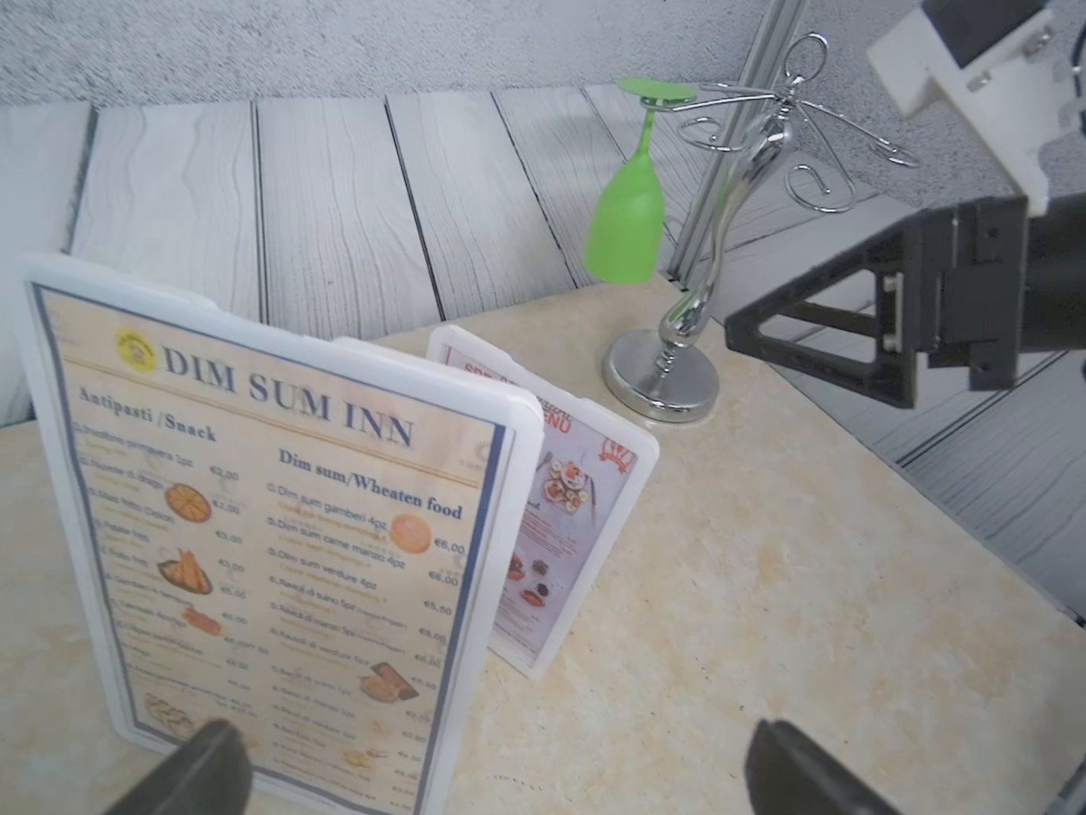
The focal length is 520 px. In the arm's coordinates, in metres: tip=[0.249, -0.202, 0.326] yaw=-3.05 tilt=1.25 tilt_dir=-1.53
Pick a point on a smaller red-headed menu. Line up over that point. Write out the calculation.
Smaller red-headed menu: at (557, 530)
Where the gripper would land: below the image
Error right in the image ~ 0.075 m
Error up in the image ~ 0.172 m
Image right, in the arm's axes = (cos(yaw), sin(yaw)) = (cos(-3.05), sin(-3.05)) = (-0.996, -0.091)
Image up, in the arm's axes = (-sin(yaw), cos(yaw)) = (0.091, -0.996)
Move = error right * image right + error up * image up = 0.075 * (-0.996, -0.091) + 0.172 * (0.091, -0.996) = (-0.059, -0.178) m
Goal = tip + move = (0.249, -0.202) + (-0.059, -0.178) = (0.190, -0.380) m
Distance to move = sqrt((-0.059)**2 + (-0.178)**2) = 0.188 m
Lined up before moving (within 0.02 m)? 0.188 >= 0.02, so no
